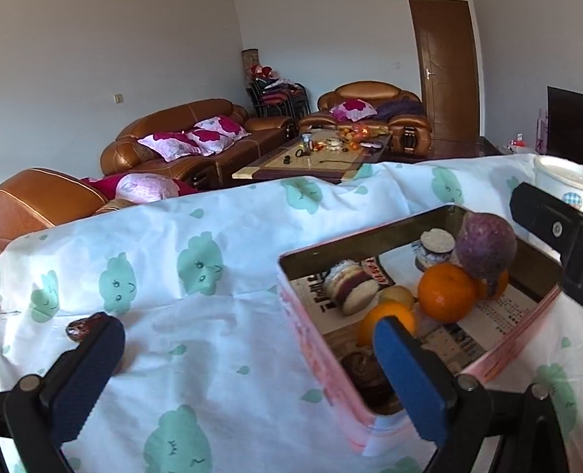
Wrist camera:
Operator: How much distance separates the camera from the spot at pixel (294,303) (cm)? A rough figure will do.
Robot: Looks like 18 cm.
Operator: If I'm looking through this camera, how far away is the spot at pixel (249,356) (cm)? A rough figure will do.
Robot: I'd say 20 cm.
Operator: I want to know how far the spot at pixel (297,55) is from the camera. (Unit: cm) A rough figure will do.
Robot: That's 384 cm.
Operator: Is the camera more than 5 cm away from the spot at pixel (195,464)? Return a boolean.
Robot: True
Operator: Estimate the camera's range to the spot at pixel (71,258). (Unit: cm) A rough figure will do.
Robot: I'd estimate 26 cm.
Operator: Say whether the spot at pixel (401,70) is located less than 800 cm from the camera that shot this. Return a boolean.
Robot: True
